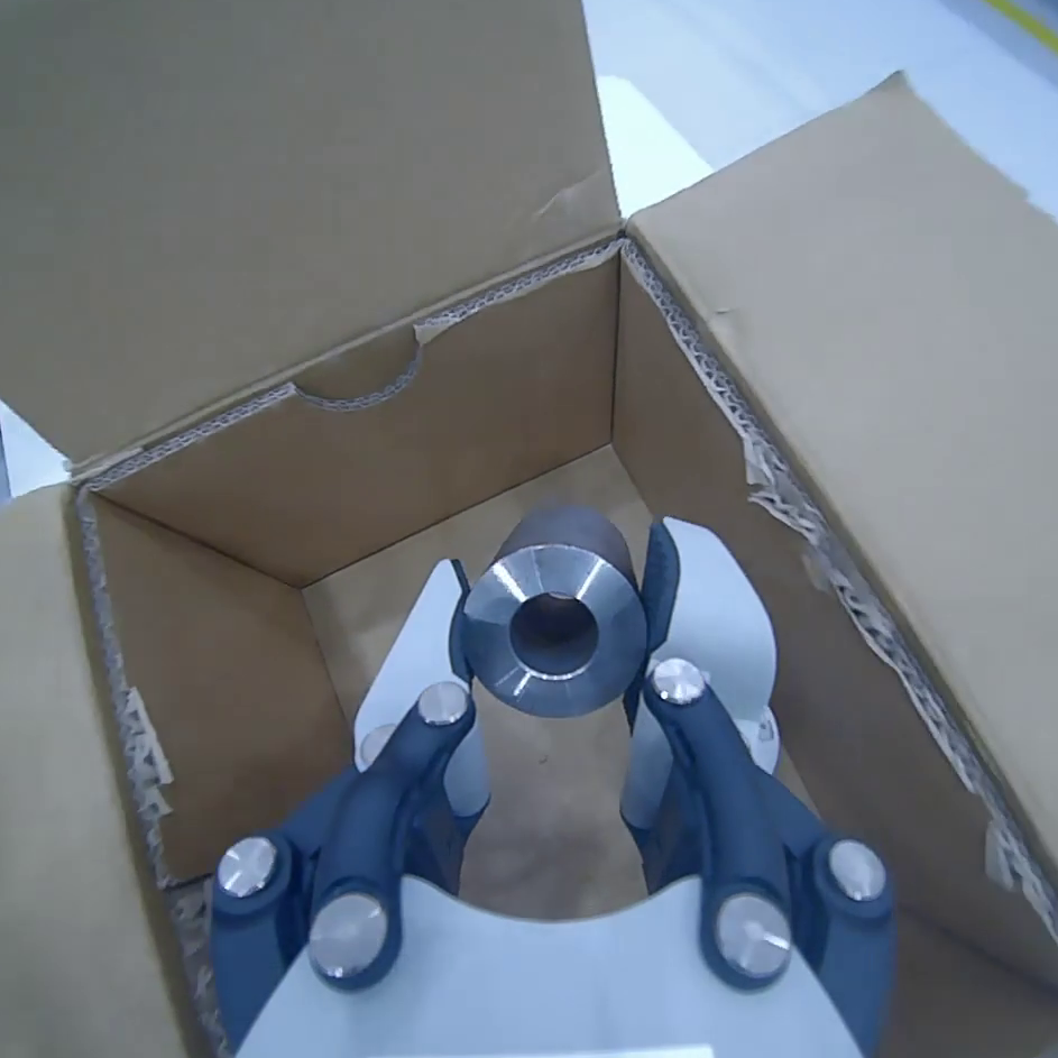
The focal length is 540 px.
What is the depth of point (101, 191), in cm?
14.3
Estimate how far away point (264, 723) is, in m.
0.239
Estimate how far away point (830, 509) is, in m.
0.171
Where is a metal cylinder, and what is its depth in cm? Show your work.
Pixel: (592, 668)
Edge pixels: (458, 640), (639, 592)
Span in the image = √((639 - 458)² + (640 - 592)²) = 187 px
Physical span ≈ 3.7 cm
Distance = focal length · physical span / span in the image = 540 · 3.7 / 187 = 10.7 cm
